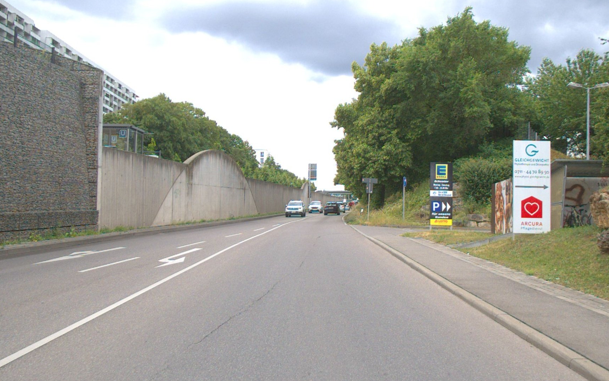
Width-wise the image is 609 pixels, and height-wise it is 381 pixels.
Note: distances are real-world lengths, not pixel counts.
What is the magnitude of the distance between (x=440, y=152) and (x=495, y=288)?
36393 millimetres

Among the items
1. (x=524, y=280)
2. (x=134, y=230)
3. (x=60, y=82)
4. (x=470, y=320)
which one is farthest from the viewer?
(x=134, y=230)

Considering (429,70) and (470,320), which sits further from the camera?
(429,70)

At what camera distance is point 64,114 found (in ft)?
66.8

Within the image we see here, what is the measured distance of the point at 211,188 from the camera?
124 ft

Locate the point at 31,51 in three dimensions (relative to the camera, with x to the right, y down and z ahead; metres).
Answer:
(-10.59, -5.12, 22.03)

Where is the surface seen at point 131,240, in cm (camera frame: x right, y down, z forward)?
(-641, 176, 2106)

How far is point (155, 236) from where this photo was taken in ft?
78.0

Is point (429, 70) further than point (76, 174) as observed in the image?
Yes

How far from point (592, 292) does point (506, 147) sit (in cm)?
3438

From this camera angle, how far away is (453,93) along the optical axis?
39403 millimetres

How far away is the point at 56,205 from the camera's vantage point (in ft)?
63.4

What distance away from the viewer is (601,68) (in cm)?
3919

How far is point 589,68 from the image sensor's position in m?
46.7

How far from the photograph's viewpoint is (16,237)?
16591 millimetres

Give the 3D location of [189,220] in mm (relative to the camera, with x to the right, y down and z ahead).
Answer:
(-6650, 1663, 32938)

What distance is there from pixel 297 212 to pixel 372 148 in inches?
683

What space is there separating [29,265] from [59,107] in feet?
28.1

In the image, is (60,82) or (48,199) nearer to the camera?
(48,199)

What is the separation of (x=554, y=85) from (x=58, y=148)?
4147 centimetres

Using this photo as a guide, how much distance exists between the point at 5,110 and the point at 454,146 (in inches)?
1279

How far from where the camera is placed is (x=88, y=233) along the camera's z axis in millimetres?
20526

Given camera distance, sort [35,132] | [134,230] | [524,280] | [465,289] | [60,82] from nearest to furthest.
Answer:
[465,289] → [524,280] → [35,132] → [60,82] → [134,230]
